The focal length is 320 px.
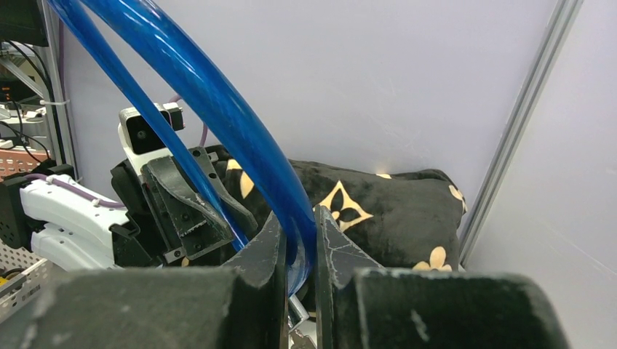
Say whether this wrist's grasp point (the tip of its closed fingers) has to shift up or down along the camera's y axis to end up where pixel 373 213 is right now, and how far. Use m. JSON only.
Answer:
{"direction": "down", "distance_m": 0.059}

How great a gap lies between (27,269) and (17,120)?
0.280 m

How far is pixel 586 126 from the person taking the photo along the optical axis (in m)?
0.617

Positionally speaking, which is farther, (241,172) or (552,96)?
(552,96)

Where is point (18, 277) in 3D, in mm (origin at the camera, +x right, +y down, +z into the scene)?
(-508, 179, 549)

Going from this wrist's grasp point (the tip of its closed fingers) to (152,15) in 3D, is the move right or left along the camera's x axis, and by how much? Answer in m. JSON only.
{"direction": "left", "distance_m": 0.037}

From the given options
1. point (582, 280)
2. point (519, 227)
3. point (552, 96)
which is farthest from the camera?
point (519, 227)

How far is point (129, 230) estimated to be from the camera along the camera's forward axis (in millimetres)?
399

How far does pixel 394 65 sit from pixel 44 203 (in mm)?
681

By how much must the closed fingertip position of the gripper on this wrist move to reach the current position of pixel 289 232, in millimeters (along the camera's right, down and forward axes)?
(-4, 2, -46)

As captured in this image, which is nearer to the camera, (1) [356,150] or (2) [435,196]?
(2) [435,196]

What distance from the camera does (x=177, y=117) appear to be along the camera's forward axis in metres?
0.323

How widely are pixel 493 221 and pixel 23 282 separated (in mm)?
1046

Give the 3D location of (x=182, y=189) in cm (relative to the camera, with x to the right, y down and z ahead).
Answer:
(-10.9, 1.2, 27.6)

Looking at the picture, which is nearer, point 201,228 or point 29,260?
point 201,228

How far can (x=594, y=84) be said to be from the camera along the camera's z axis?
0.606 meters

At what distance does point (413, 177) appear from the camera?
2.562 feet

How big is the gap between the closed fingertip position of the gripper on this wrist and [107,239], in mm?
378

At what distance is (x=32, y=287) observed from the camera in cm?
59.0

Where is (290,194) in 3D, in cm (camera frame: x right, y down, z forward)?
(-0.5, 0.6, 9.8)

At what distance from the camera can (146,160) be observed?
0.308 meters

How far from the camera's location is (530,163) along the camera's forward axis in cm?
73.6

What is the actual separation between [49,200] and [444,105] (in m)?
0.778

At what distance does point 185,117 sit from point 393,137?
1.595 ft

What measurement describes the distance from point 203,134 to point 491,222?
30.52 inches

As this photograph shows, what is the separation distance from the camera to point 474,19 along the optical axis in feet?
2.195

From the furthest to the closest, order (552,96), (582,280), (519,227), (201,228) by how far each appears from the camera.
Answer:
(519,227) → (552,96) → (582,280) → (201,228)
